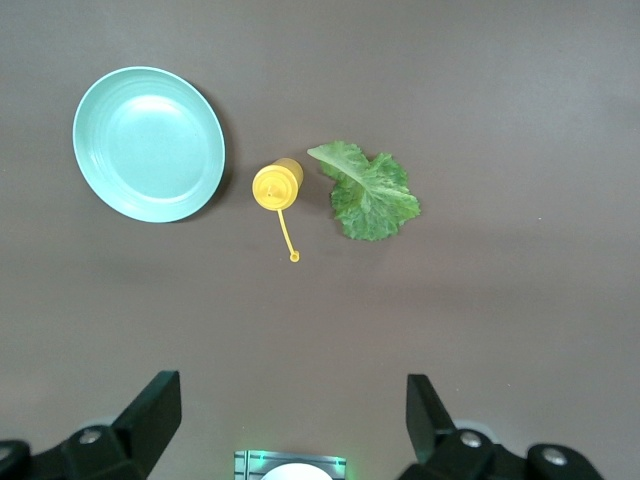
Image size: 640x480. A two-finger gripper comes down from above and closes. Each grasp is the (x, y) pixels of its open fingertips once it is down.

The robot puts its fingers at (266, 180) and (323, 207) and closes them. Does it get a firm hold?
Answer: No

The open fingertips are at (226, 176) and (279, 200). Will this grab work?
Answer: No

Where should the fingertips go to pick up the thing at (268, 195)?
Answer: [[250, 167], [298, 208]]

